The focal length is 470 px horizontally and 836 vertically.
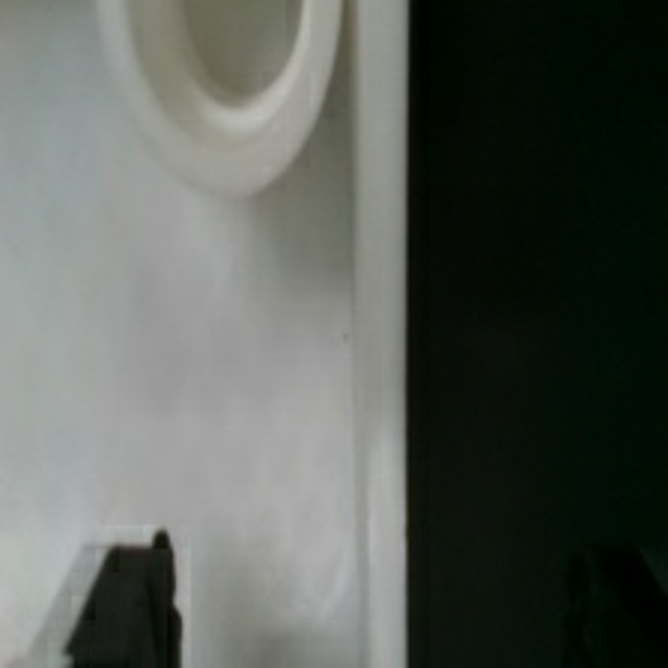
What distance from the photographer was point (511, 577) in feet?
0.400

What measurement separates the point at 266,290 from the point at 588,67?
0.072 m

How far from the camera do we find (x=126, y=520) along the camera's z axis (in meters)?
0.110

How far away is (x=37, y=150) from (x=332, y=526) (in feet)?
0.253

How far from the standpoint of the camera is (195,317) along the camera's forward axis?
10.2 centimetres

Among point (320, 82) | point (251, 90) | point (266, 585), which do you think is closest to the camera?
point (320, 82)

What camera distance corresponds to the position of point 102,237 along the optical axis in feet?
0.319

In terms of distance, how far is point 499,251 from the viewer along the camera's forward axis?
0.104 m

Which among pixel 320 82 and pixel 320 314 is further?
pixel 320 314

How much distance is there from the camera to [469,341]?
0.355 ft

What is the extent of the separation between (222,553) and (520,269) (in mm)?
78

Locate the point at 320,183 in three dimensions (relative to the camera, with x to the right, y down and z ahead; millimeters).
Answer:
(-4, -17, 98)

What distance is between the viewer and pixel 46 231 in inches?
3.80

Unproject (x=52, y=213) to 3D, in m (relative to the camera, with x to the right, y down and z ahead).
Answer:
(-0.058, -0.013, 0.096)

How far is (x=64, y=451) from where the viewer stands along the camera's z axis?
0.346 ft

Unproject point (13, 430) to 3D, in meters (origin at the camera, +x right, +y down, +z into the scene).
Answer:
(-0.072, 0.013, 0.104)

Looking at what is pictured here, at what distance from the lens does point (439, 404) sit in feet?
0.364

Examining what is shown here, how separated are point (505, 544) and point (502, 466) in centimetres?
1.3

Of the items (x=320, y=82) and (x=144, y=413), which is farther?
(x=144, y=413)

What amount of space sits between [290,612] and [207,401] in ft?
0.121

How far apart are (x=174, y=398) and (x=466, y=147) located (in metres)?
0.070

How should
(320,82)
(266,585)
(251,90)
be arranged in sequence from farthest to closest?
1. (266,585)
2. (251,90)
3. (320,82)

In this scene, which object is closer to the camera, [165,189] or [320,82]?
[320,82]
